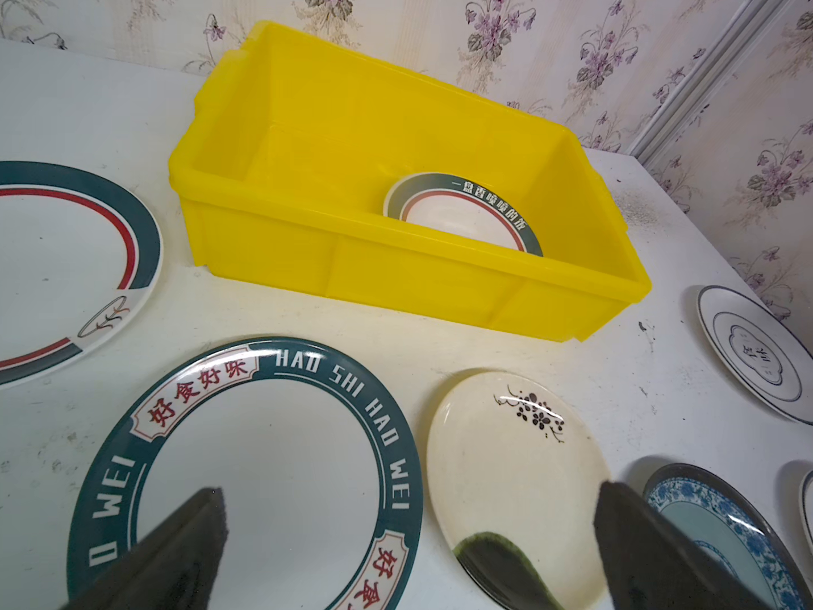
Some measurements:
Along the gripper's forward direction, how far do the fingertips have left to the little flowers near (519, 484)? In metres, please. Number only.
0.130
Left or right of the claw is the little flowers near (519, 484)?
right
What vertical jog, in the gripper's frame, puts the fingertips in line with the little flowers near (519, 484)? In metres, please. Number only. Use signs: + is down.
0.160
